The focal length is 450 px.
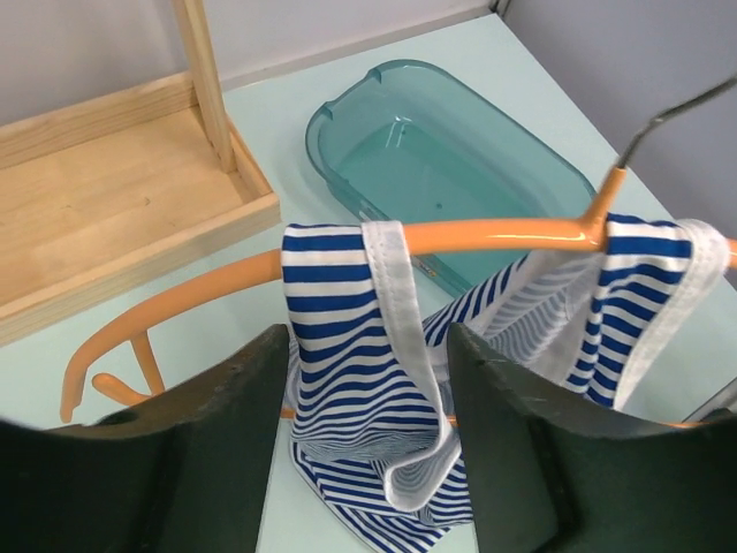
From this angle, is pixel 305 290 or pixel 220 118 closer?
pixel 305 290

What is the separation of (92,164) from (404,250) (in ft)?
2.015

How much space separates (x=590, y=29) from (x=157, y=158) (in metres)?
0.715

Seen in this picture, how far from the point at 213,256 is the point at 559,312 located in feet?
1.583

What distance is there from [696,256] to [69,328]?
0.575m

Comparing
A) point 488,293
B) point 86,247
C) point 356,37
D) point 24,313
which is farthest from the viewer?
point 356,37

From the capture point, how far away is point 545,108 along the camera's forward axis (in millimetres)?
761

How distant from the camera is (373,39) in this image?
76.2 centimetres

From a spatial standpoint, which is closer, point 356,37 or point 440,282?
point 440,282

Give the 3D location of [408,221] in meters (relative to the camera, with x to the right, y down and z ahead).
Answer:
(0.050, -0.081, 0.625)

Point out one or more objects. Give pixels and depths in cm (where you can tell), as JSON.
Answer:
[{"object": "strap", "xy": [401, 300], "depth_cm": 12.8}, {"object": "hanger bar", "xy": [484, 234]}]

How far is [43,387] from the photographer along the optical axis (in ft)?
1.553

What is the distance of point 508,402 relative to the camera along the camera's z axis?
8.4cm

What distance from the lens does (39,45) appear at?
509 mm

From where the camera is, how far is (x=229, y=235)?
54.9 cm

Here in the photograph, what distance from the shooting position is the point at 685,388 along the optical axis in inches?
23.15

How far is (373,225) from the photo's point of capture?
123mm

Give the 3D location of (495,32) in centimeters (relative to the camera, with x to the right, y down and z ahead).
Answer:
(22.7, -45.5, 82.2)
